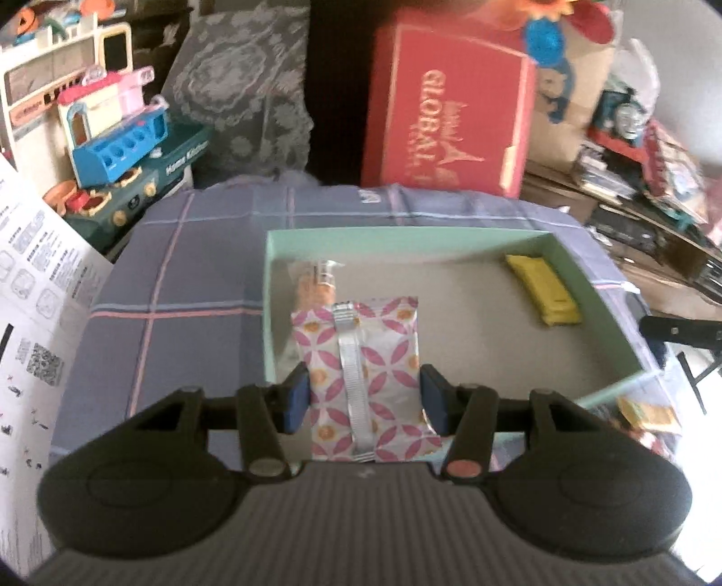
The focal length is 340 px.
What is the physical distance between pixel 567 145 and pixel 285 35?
820mm

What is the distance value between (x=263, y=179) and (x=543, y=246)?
2.272ft

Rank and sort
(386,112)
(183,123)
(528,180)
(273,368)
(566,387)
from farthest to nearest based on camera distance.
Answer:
(183,123) > (528,180) > (386,112) > (566,387) > (273,368)

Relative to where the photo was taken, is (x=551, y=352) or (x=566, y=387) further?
(x=551, y=352)

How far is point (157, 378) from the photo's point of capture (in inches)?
10.24

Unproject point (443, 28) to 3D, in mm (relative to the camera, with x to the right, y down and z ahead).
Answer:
(152, -499, 483)

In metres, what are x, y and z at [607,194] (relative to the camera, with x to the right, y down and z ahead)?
(0.646, -0.252, 0.694)

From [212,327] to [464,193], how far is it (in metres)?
0.460

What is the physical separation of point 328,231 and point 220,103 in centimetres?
73.7

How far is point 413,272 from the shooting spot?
0.392m

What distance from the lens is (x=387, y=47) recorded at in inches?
20.10

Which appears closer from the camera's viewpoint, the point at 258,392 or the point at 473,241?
the point at 258,392

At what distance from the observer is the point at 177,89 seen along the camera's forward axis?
0.768 meters

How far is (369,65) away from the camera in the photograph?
0.651m

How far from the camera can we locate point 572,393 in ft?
0.974

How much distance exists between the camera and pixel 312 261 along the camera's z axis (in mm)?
347

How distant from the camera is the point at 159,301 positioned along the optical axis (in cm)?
31.9
